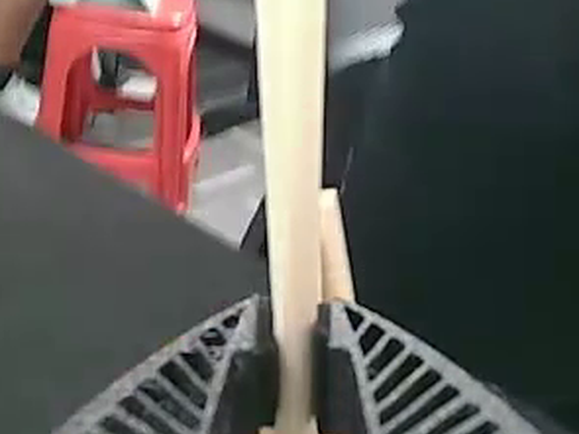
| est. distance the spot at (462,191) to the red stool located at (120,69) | 0.802 metres |
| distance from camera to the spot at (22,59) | 1.432 metres |
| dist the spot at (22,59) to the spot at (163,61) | 0.332 metres |
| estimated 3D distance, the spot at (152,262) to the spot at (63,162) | 0.102 metres |
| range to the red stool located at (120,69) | 1.355 metres |
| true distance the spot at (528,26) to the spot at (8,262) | 0.364 metres |
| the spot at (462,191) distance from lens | 0.683 metres |
